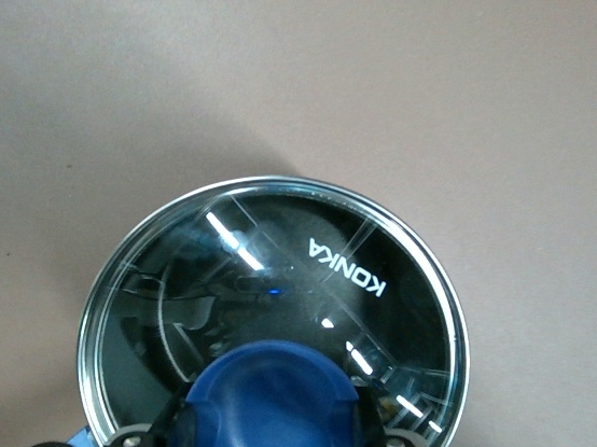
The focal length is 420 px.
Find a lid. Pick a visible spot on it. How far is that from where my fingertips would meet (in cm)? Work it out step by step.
Where the fingertips would meet: at (275, 420), depth: about 16.4 cm
Lid: at (253, 259), depth: about 20.2 cm
Forward = object depth - fingertip depth = 20.2 - 16.4 = 3.8 cm
Right of the fingertips: about -1.3 cm
Down from the fingertips: about -6.4 cm
Straight-line distance = sqrt(forward^2 + right^2 + down^2) = sqrt(3.8^2 + (-1.3)^2 + (-6.4)^2) = 7.6 cm
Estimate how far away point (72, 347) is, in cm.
26.4
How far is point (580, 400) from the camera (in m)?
0.285
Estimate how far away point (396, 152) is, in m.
0.254
